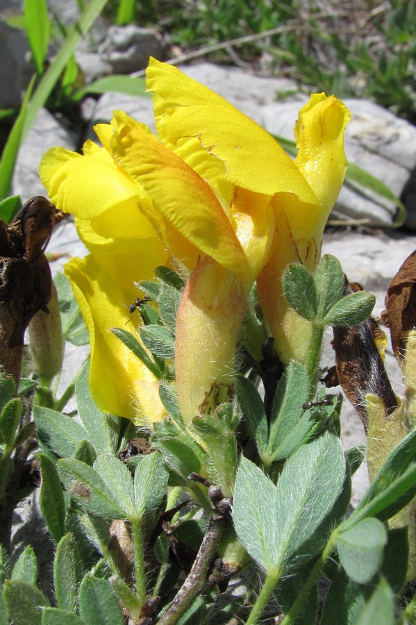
<question>What depth does the camera see the green leaf seen at (287, 501) at? Answer in millimeters. Reply in plain English.</question>
<answer>About 77 millimetres from the camera.</answer>
<question>For this image, determine the depth of the large yellow petal seen at (220, 136). Answer in millimeters. Reply in plain English.</question>
<answer>82 millimetres, roughly.</answer>
<question>I want to know how far the spot at pixel (411, 301) is from the camera. Answer in millimeters. Reply in plain English.</question>
<answer>About 91 millimetres from the camera.</answer>
